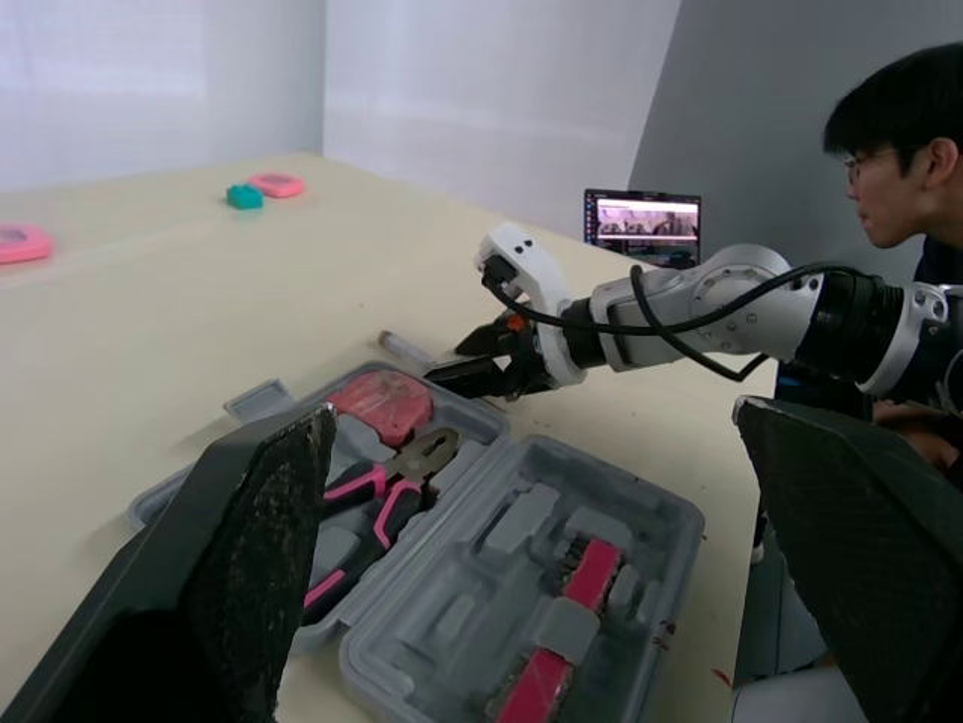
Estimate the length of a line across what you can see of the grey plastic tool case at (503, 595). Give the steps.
Physical span ≈ 12.6 cm
Opposite edges: (396, 545), (656, 667)
Span in the image = √((656 - 396)² + (667 - 545)²) = 287 px
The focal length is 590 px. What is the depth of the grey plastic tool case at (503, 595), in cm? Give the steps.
Distance from the camera = focal length · physical span / span in the image = 590 · 12.6 / 287 = 25.9 cm
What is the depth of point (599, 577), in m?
0.281
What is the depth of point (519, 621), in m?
0.256
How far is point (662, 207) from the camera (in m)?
1.070
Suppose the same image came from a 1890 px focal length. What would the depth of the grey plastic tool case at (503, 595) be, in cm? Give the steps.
Distance from the camera = focal length · physical span / span in the image = 1890 · 12.6 / 287 = 83.0 cm
